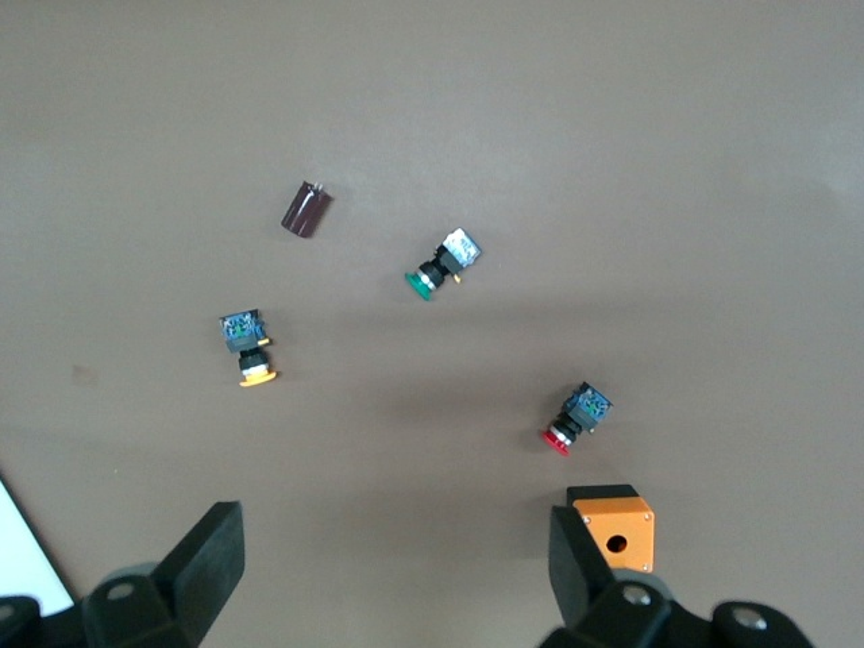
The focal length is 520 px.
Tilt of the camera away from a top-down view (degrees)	10
